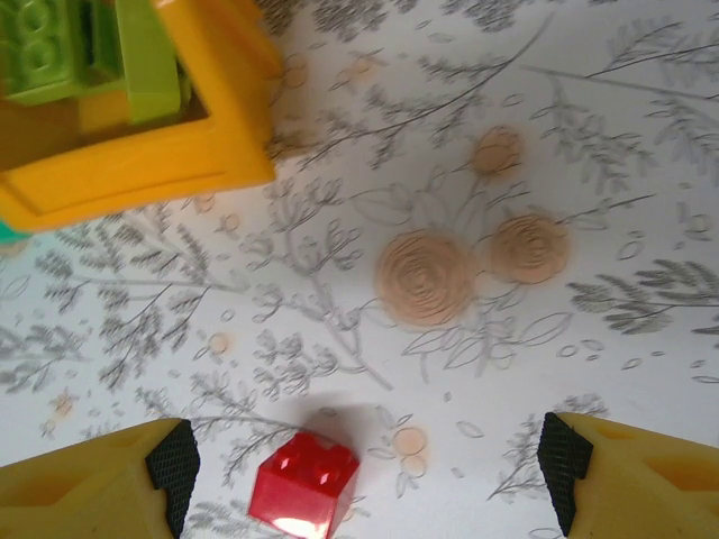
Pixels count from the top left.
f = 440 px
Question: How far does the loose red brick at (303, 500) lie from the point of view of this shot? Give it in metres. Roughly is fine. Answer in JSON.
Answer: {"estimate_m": 0.15}

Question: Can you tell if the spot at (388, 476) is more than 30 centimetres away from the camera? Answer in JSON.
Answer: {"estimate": false}

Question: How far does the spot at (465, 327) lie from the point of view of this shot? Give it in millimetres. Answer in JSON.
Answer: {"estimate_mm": 170}

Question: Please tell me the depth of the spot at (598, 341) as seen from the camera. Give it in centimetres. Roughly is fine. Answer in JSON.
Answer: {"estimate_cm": 16}

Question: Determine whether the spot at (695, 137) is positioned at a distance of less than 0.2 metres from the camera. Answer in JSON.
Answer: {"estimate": true}

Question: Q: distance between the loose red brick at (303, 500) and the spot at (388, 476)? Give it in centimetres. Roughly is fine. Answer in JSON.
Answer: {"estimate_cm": 4}

